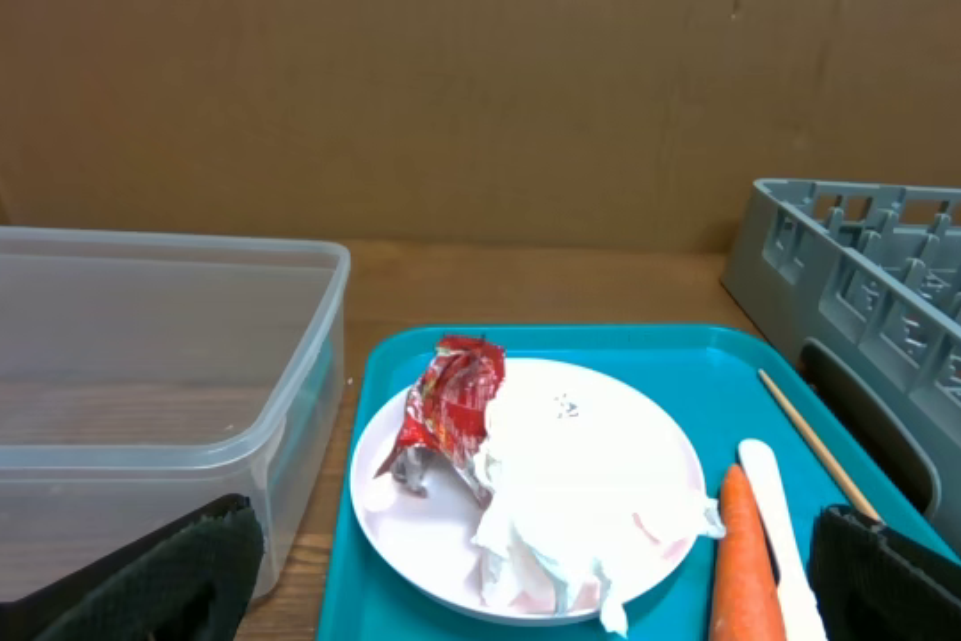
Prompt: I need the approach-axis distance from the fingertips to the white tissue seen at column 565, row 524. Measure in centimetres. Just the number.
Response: 11.6

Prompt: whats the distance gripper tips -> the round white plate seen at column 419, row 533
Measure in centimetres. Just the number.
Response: 20.8

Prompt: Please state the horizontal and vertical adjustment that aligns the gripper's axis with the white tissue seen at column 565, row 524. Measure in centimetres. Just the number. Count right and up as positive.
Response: (1.2, -11.6)

